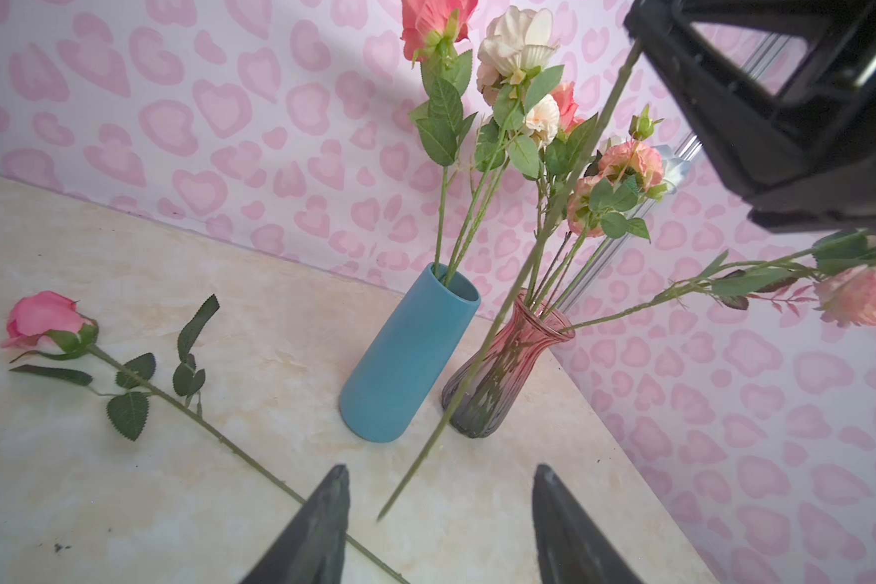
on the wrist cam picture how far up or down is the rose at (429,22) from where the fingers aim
0.162 meters up.

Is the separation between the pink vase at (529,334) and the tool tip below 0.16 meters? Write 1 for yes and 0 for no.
0

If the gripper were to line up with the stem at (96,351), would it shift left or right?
I'd say left.

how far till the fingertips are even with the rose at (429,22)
0.347 meters forward.

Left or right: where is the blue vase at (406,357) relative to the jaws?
left

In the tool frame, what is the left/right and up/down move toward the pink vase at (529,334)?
Aligning the claw with the pink vase at (529,334) in the gripper's frame takes 0.127 meters right and 0.163 meters down.

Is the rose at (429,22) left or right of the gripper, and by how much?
Something like 0.004 meters left.

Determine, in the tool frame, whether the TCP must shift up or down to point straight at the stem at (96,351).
In the tool frame, pointing straight at the stem at (96,351) requires the gripper to move down.

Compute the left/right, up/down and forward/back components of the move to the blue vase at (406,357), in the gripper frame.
Go 0.032 meters left, 0.138 meters down and 0.239 meters forward.

